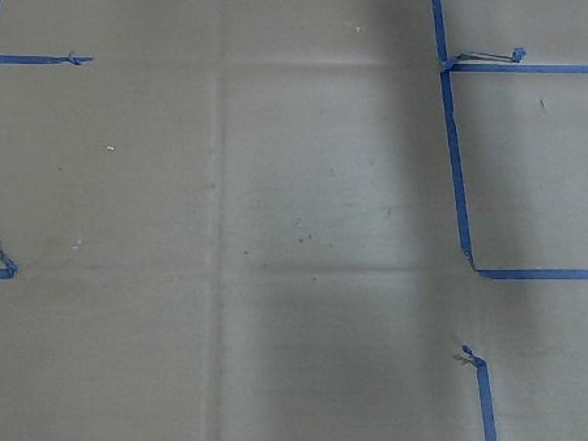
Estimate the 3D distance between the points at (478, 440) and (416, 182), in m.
0.25
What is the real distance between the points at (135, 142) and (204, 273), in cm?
15.8
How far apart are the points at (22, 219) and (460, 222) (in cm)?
42.4
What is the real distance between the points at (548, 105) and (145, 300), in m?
0.47
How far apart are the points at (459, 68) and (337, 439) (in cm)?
41.6
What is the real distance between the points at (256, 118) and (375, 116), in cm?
12.3
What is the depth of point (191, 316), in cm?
83.2
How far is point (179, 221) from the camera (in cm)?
87.6
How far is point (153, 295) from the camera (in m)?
0.84
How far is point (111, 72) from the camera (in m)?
0.96
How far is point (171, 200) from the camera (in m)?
0.89
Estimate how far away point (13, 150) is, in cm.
90.9
